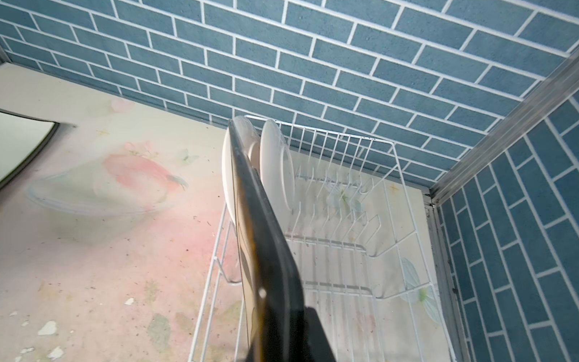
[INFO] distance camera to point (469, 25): 41 centimetres.
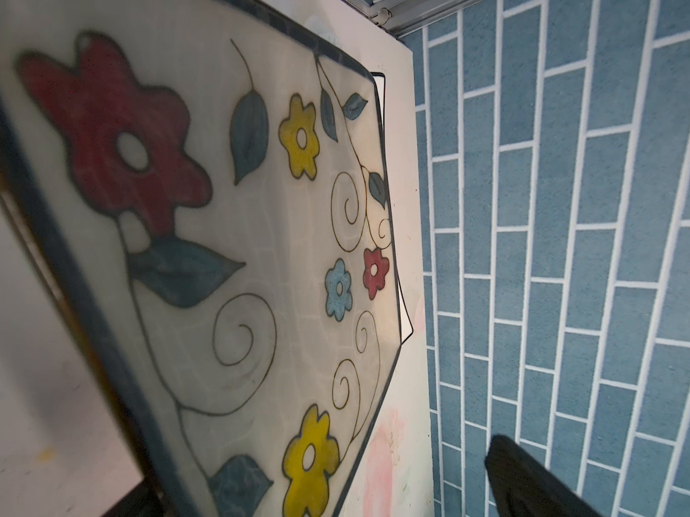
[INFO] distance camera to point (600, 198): 31 centimetres.
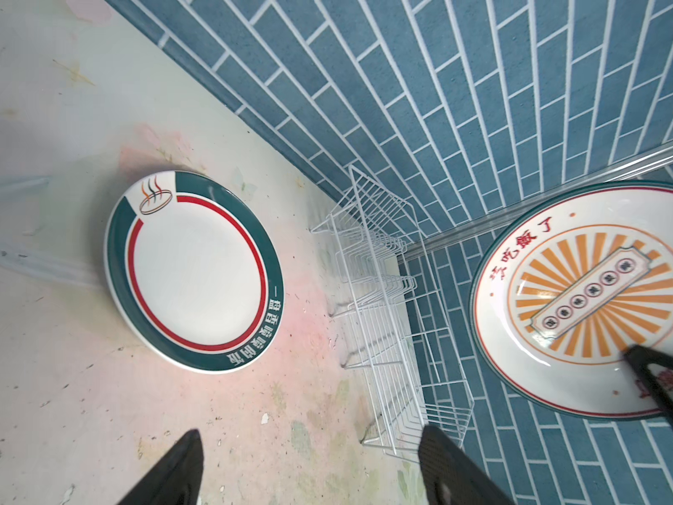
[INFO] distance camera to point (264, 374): 32 centimetres.
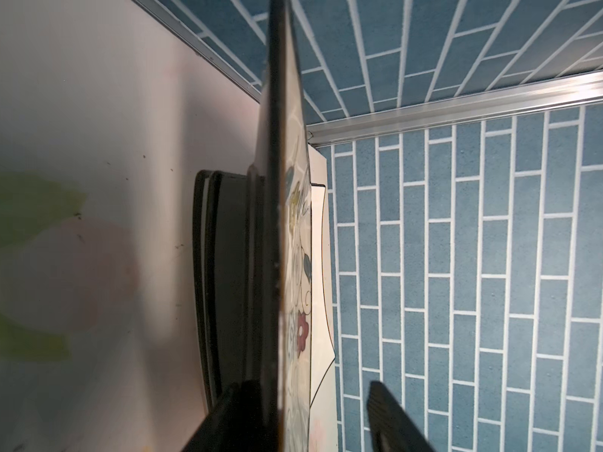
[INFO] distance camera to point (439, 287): 44 centimetres.
